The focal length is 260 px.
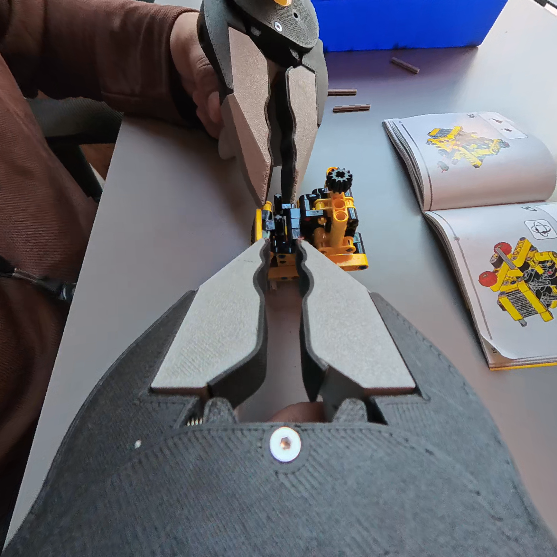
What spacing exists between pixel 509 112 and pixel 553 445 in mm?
298

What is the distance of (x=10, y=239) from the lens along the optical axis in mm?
214

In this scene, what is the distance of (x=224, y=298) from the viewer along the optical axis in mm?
93

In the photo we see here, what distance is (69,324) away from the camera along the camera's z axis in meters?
0.181

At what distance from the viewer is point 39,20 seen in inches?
9.48

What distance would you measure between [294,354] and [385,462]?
0.380ft

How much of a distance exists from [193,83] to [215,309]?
21.8 cm

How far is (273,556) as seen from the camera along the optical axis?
4.0 centimetres

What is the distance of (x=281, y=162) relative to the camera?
18.8 centimetres

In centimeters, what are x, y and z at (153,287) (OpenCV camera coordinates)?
(-8.9, 0.5, 19.0)

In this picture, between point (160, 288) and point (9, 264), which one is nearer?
point (160, 288)

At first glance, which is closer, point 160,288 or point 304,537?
point 304,537

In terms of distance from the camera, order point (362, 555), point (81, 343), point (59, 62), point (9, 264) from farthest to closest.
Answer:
1. point (59, 62)
2. point (9, 264)
3. point (81, 343)
4. point (362, 555)

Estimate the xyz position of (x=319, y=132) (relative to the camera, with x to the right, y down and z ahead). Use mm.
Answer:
(42, -149, 255)

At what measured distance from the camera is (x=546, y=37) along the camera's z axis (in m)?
0.312

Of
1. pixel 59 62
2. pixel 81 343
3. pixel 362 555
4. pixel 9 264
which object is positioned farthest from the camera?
pixel 59 62

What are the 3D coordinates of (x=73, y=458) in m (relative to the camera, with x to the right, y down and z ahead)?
(-0.040, 0.035, 0.054)

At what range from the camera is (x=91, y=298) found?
18.8 cm

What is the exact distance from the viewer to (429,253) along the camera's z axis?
7.43 inches

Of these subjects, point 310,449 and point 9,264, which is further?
point 9,264

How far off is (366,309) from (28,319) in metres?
0.276

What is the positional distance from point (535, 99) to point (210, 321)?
0.400m

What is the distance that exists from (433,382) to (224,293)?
6.9cm
